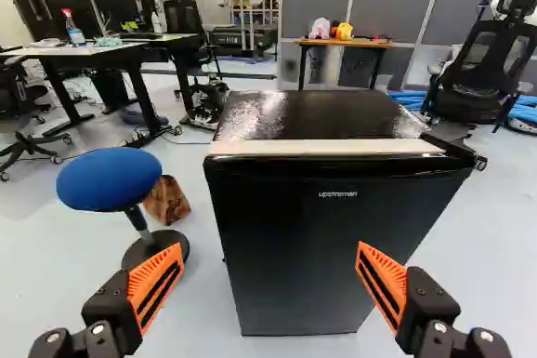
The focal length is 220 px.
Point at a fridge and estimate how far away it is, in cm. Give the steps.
Position in the image: (306, 224)
Edge pixels: (215, 215), (444, 208)
Span in pixels = √((444 - 215)² + (215 - 208)²) = 229 px
True span ≈ 45.4 cm
Depth = focal length · true span / span in pixels = 220 · 45.4 / 229 = 43.6 cm
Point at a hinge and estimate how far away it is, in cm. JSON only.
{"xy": [470, 156], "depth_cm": 37.1}
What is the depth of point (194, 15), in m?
2.106
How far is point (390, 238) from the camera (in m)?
0.492
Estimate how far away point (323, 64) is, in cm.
301.5
